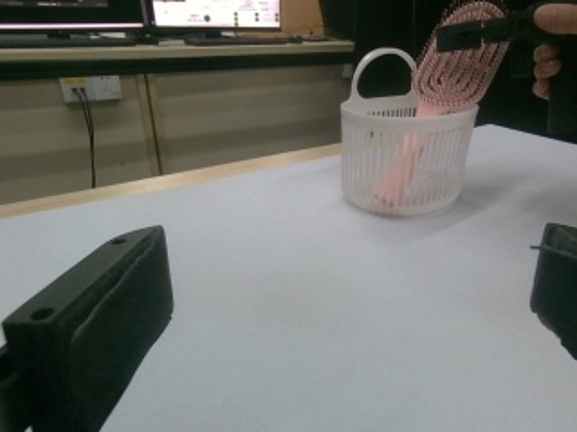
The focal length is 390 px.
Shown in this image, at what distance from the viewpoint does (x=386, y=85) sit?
56.57 inches

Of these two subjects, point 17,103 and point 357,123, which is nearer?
point 357,123

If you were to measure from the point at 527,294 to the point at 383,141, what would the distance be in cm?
15.9

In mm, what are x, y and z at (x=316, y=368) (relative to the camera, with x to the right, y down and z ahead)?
(15, 81, 206)

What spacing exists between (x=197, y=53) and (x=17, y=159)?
66.6 centimetres

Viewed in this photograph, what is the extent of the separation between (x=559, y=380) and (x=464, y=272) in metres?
0.098

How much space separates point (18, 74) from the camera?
113.8 centimetres

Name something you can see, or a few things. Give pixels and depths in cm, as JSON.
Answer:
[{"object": "basket", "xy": [408, 162], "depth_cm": 32.8}]

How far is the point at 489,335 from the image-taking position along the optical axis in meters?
0.223

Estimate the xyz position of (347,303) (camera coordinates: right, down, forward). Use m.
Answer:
(0.038, 0.057, 0.252)

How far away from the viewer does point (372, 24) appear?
4.424 feet

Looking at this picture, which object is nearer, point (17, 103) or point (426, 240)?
point (426, 240)

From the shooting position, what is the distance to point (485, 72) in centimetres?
35.1

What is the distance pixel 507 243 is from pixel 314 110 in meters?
1.557

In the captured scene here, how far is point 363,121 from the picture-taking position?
32.6 cm

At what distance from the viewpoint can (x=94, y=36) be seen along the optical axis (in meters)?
1.560

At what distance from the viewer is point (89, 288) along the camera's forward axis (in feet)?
0.228
